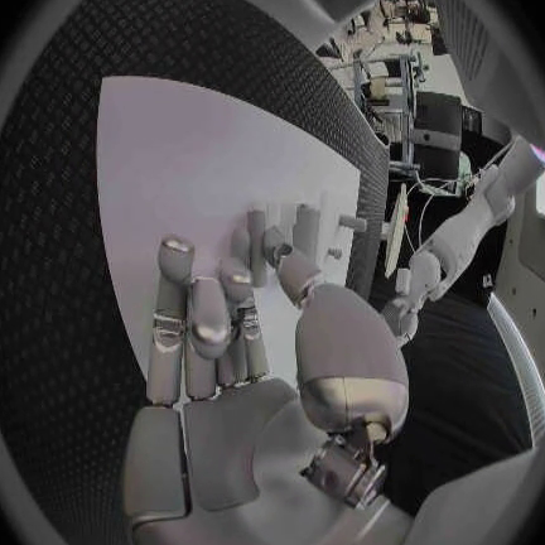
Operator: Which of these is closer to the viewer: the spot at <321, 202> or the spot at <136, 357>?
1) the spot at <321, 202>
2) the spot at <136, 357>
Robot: 2)
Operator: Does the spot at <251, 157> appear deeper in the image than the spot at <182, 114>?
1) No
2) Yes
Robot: 2)
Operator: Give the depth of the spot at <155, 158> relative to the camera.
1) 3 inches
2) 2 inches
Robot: 1)
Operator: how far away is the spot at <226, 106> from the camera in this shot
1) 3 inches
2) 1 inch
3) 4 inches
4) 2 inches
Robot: 3)
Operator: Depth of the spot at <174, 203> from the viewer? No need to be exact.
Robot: 4 inches.
